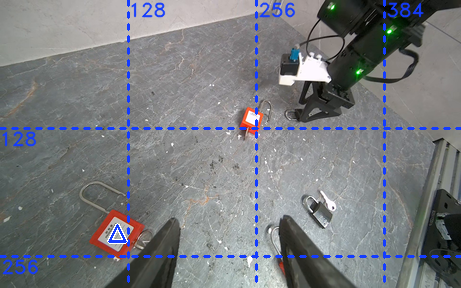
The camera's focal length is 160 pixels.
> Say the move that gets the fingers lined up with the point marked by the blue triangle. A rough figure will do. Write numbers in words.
One hundred forty-one millimetres to the left, one hundred seven millimetres down
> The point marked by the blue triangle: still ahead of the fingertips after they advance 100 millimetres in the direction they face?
No
